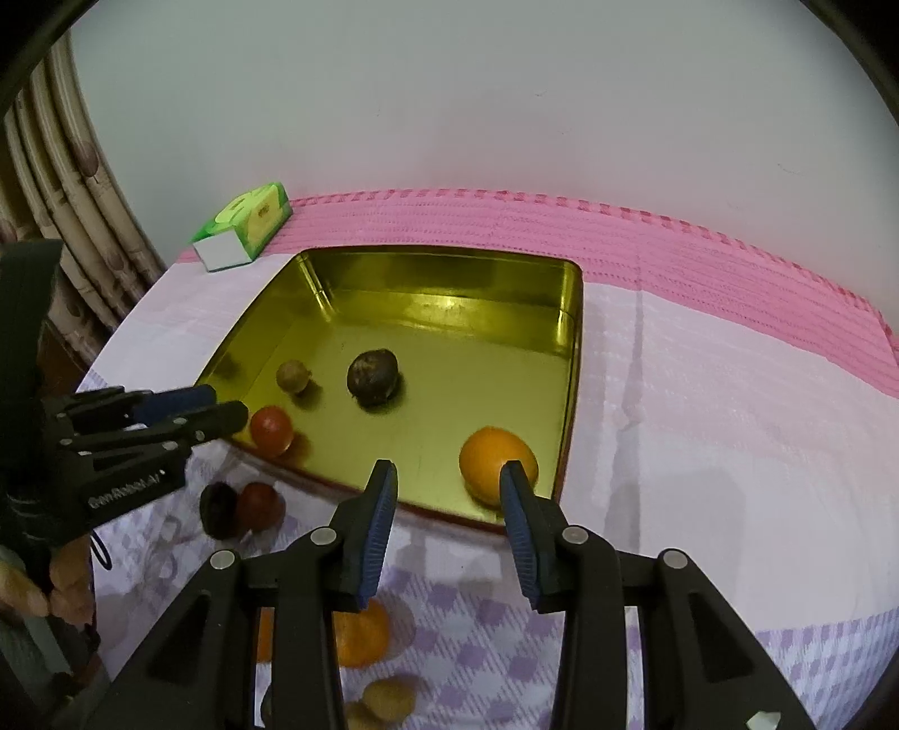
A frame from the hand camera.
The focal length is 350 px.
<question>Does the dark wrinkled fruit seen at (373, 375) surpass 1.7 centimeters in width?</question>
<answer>yep</answer>
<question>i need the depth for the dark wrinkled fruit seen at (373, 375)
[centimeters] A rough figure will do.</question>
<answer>The depth is 21 centimeters.</answer>
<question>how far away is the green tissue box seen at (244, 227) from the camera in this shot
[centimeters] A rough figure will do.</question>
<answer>I'd say 35 centimeters.</answer>
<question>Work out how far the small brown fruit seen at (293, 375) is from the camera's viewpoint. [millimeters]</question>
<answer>Roughly 223 millimeters from the viewpoint.</answer>
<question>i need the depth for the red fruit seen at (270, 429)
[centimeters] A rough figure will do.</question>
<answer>20 centimeters, roughly.</answer>
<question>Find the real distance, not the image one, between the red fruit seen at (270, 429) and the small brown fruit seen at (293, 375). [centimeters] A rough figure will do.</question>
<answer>roughly 4 centimeters</answer>
